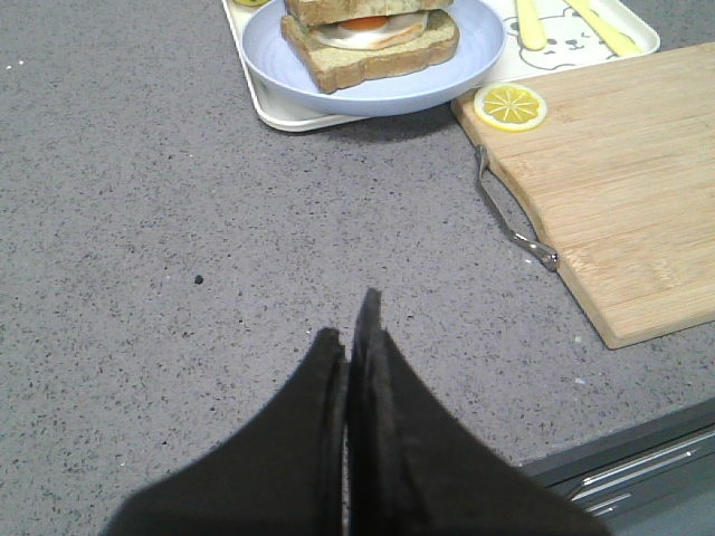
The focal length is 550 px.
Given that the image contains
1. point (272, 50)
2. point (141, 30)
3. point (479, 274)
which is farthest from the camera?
point (141, 30)

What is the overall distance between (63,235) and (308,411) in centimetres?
35.5

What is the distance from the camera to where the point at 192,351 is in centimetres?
32.3

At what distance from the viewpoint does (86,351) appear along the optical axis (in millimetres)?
323

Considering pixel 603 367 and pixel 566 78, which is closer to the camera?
pixel 603 367

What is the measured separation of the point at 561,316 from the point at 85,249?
0.312 metres

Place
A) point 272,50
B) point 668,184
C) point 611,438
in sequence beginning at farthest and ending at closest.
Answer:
point 272,50, point 668,184, point 611,438

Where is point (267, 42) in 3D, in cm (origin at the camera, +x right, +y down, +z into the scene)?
(-8.0, -17.6, 48.3)

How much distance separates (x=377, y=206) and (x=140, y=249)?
0.165 meters

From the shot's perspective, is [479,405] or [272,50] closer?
[479,405]

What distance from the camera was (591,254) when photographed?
345mm

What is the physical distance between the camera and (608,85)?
457 mm

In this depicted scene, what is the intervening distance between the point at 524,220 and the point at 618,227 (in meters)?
0.058

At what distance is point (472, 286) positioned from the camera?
1.145 ft

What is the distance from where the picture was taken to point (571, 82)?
460mm

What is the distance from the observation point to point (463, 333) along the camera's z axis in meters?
0.328

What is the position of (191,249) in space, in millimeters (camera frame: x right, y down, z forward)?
(-112, 4, 370)

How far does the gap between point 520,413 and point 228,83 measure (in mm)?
362

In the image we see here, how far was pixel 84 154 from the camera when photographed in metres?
0.429

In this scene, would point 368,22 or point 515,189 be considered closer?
point 515,189

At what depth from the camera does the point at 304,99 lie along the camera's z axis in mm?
408

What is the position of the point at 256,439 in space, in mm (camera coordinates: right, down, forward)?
(-14, 26, 74)

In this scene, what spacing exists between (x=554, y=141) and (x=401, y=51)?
0.141m
